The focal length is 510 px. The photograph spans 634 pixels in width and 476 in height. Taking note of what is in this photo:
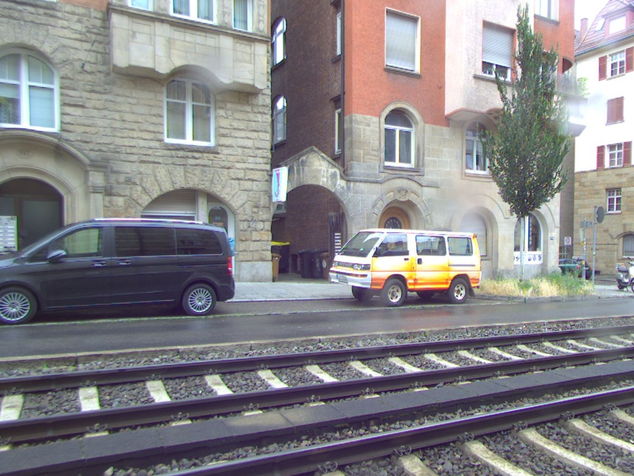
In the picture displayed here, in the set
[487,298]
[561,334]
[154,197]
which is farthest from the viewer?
[154,197]

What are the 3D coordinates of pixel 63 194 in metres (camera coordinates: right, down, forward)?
(-6.60, -1.10, 14.24)

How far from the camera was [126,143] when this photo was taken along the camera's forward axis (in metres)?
14.8

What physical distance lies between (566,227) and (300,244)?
3208cm

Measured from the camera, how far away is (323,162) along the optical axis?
57.2 feet

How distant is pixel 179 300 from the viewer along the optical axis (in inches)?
426

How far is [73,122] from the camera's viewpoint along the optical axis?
1424 centimetres

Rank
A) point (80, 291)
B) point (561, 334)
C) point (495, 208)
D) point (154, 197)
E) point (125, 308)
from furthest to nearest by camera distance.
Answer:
point (495, 208) → point (154, 197) → point (125, 308) → point (80, 291) → point (561, 334)

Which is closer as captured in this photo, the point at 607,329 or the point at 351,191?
the point at 607,329

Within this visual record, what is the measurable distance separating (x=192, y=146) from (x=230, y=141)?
1.15 metres

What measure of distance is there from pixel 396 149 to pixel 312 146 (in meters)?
3.74

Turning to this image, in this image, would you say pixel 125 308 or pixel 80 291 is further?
pixel 125 308

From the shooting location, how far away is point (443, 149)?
19.7 metres

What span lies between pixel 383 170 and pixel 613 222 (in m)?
26.8

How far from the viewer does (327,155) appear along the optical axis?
17.4 metres

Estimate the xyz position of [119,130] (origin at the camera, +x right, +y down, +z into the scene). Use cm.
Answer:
(-536, -281, 1472)

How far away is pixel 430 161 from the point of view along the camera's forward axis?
19.4 meters

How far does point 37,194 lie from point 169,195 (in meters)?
3.31

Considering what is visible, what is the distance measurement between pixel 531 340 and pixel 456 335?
4.33 feet

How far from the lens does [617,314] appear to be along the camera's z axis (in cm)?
1106

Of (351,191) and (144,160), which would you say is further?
(351,191)

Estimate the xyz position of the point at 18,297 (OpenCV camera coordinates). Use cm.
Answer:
(-530, 103, 967)

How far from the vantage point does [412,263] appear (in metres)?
13.4
